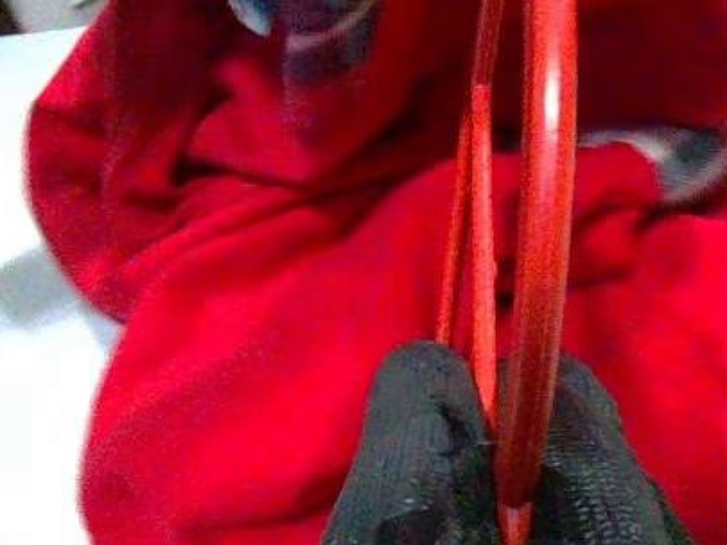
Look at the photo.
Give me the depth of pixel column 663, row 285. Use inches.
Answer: 6.3
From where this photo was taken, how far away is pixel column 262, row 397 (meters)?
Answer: 0.167
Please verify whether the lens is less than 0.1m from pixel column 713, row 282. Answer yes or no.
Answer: No.
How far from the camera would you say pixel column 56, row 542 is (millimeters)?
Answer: 229
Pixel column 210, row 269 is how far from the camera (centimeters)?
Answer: 22.8
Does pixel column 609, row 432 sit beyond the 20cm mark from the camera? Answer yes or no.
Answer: No.
